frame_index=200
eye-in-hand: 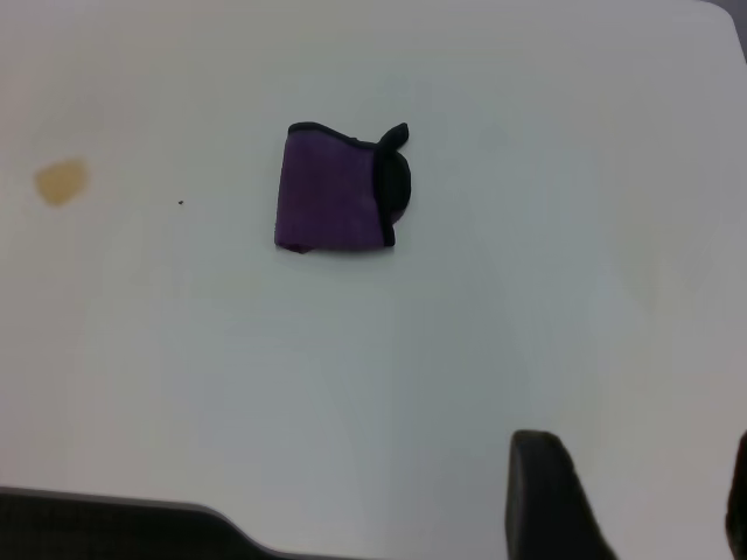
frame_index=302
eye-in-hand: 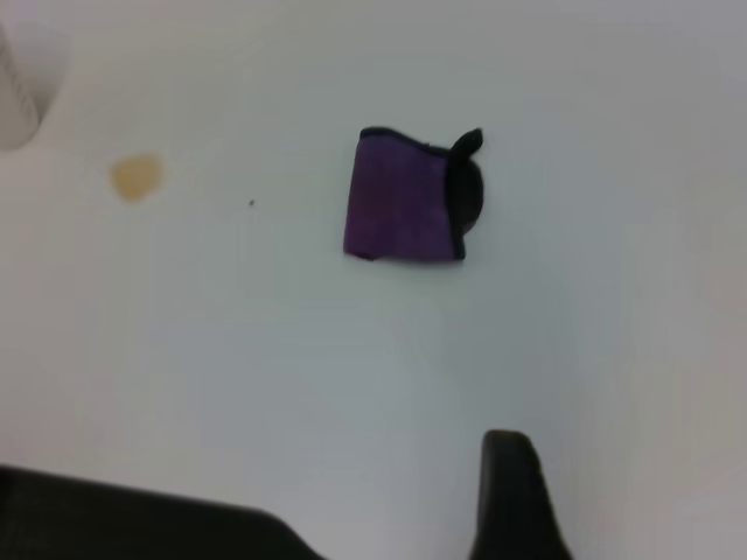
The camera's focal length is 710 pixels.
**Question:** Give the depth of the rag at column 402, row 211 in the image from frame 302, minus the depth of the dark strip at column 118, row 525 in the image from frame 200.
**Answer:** 4.3 in

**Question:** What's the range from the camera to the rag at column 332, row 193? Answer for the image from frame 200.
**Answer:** 22.7 in

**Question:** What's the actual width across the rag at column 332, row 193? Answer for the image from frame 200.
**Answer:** 4.5 in

